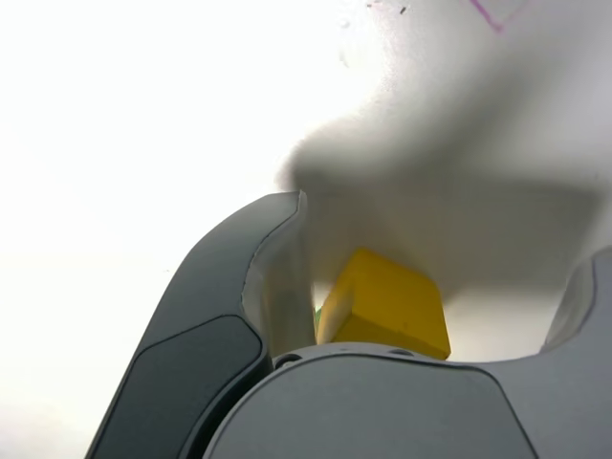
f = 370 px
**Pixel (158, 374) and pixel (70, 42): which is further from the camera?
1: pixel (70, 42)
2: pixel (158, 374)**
1: pixel (70, 42)

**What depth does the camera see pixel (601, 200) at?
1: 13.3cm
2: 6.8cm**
1: 13.3cm

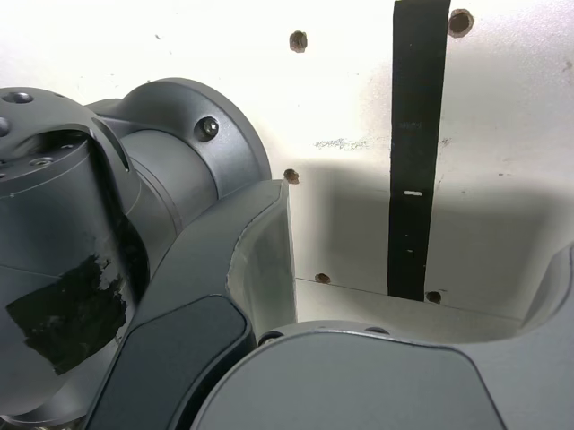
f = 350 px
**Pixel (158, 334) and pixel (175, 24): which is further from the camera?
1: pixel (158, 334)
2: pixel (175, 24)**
2: pixel (175, 24)

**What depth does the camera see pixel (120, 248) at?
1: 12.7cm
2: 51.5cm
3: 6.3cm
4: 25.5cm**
1: 12.7cm

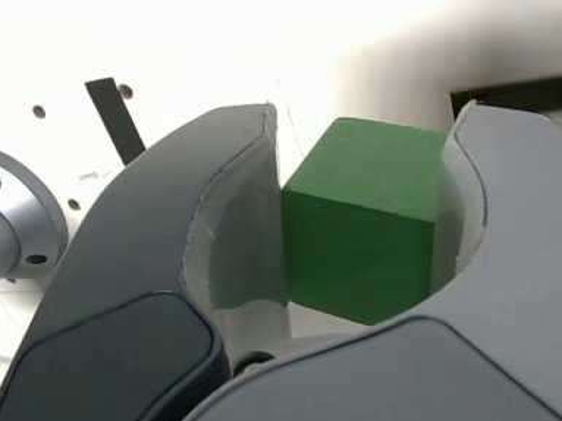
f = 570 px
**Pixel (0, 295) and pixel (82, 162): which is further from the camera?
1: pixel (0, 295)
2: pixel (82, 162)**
1: pixel (0, 295)

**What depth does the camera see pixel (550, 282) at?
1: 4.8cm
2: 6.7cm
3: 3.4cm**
2: 6.7cm

